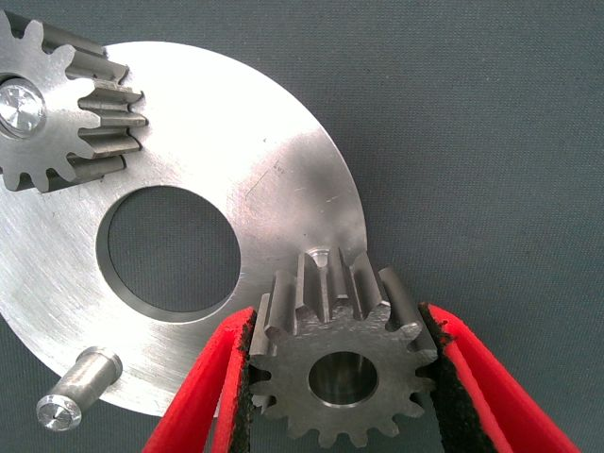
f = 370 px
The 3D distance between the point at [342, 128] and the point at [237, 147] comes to 0.035 metres.
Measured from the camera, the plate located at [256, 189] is 0.121 metres away.
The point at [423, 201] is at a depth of 0.128 metres.
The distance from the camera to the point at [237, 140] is 0.117 metres.
